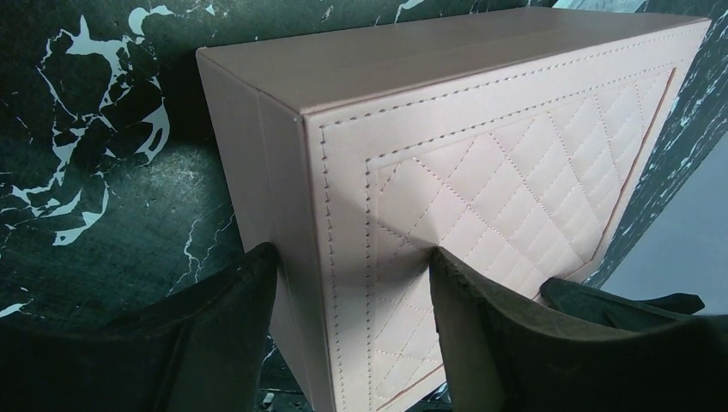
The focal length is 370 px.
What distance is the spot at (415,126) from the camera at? 10.5 centimeters
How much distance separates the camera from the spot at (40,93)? 13.6 centimeters
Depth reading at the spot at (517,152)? 14.0 centimeters
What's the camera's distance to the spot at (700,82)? 51.2 centimeters
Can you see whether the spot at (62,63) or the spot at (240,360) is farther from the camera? The spot at (62,63)
